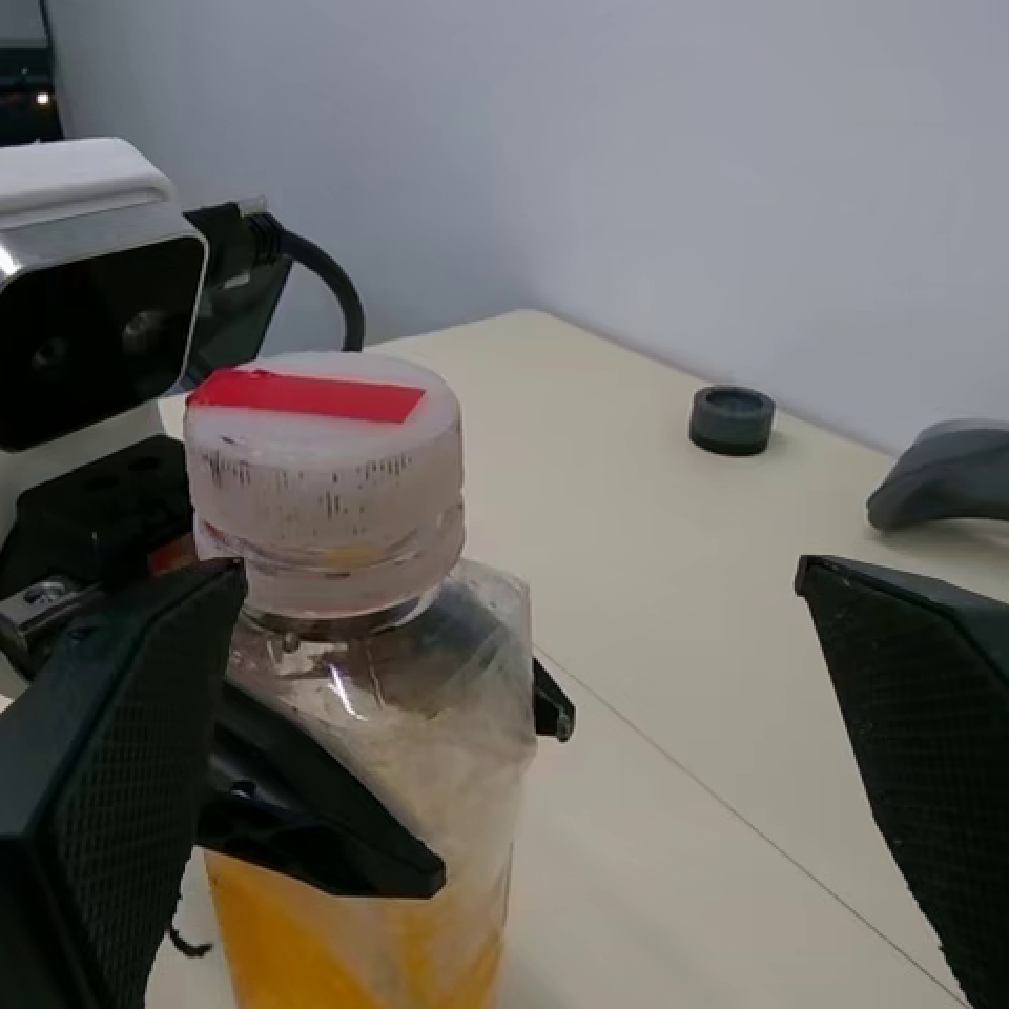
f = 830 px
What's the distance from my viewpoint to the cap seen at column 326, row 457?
roughly 10.4 centimeters
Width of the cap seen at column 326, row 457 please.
roughly 3.9 centimeters
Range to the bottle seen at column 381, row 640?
roughly 11.8 centimeters
